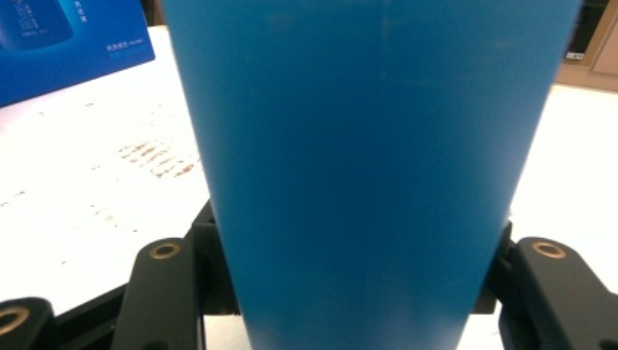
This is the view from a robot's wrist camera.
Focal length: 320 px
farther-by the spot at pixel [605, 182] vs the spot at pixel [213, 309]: 11.6 cm
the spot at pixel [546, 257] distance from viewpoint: 6.7 cm
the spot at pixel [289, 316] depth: 6.6 cm
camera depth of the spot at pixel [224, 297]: 8.2 cm
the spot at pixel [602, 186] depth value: 19.6 cm
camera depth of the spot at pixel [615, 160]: 21.6 cm
